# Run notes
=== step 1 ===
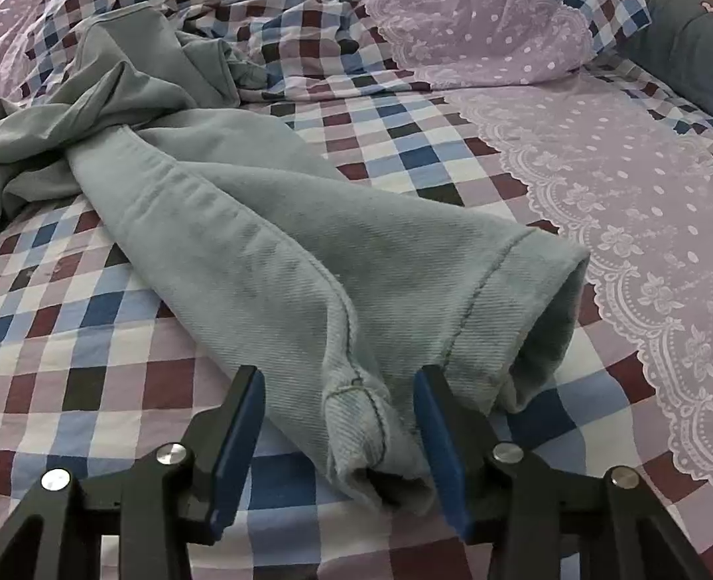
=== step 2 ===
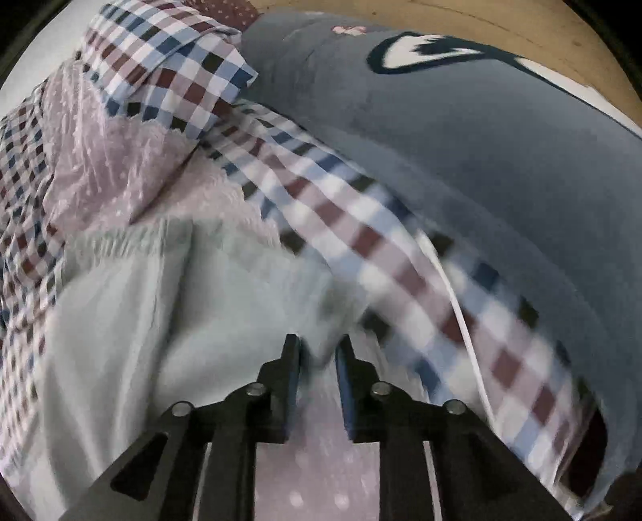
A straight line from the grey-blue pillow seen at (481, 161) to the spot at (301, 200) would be 0.151 meters long.
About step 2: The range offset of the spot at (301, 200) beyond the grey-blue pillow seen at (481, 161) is 0.089 meters.
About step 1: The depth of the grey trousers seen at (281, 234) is 0.159 meters.
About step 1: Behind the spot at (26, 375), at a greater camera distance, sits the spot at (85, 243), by 0.073 meters.
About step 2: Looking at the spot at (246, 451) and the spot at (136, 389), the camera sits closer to the spot at (246, 451).
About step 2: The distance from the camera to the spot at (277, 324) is 0.142 meters.
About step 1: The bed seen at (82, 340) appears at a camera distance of 0.183 meters.
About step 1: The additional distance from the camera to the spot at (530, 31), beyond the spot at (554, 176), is 0.133 meters.
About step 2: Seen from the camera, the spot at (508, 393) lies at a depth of 0.105 meters.
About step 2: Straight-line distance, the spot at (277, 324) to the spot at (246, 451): 0.092 meters.
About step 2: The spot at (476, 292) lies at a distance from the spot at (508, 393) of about 0.073 meters.
